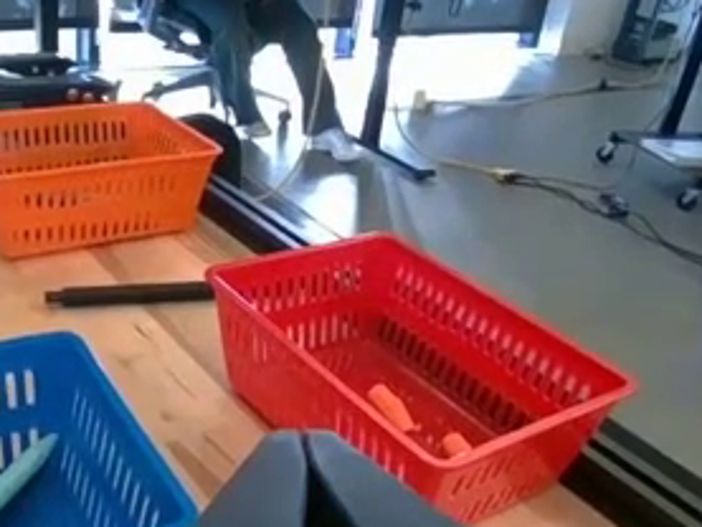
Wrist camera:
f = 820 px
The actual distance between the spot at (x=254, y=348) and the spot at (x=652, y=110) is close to 4.86 meters.
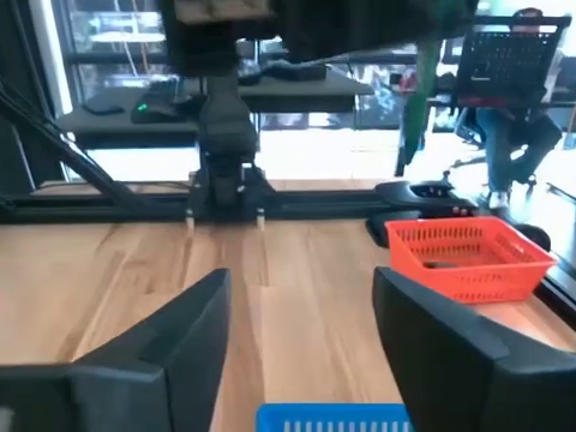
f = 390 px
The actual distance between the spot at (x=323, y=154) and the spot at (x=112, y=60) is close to 1.99 meters.
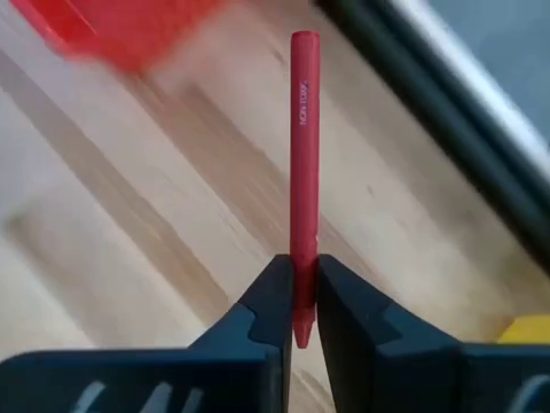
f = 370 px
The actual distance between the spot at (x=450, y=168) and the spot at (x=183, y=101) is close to 0.13 meters.
